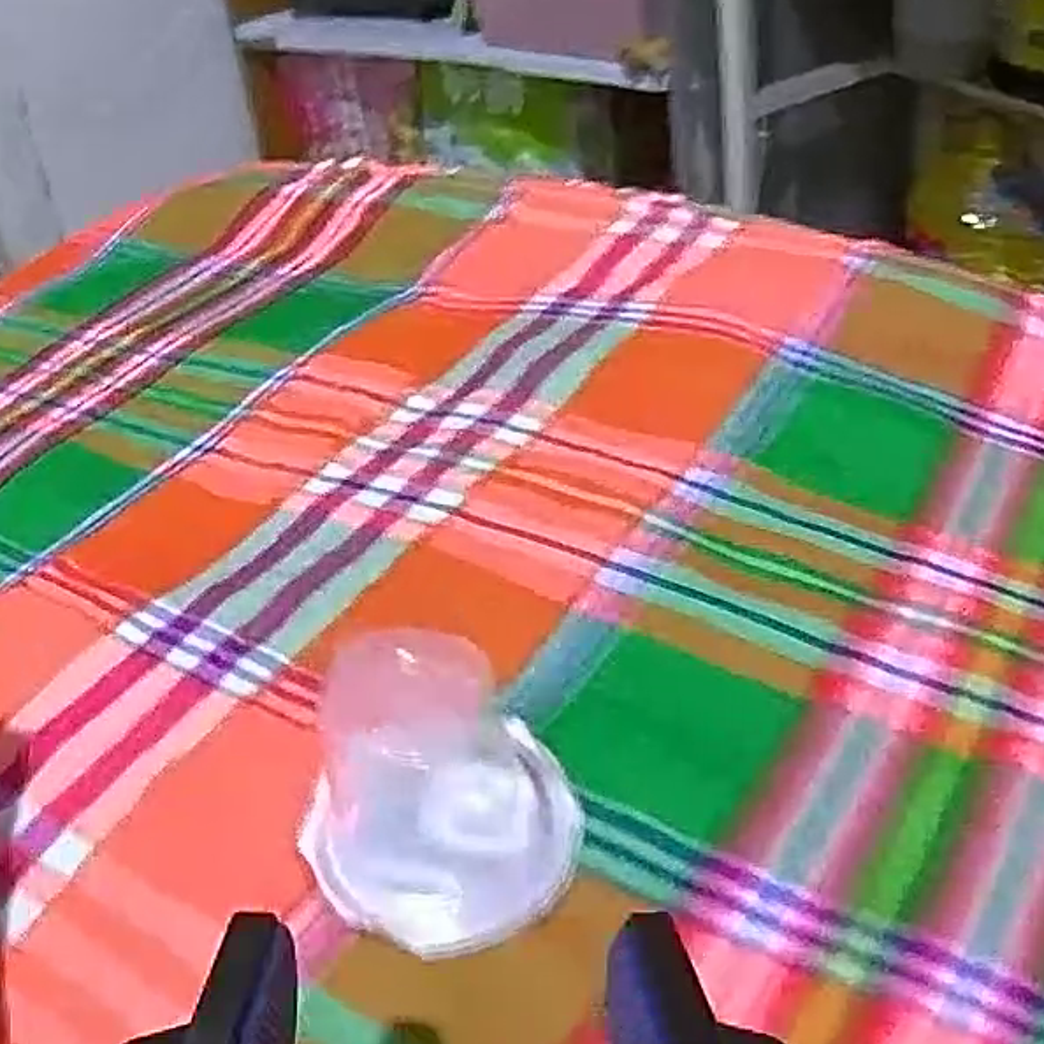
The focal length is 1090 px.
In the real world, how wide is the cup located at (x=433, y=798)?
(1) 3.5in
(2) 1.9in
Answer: 2
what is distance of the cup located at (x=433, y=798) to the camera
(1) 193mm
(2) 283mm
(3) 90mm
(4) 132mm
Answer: 1
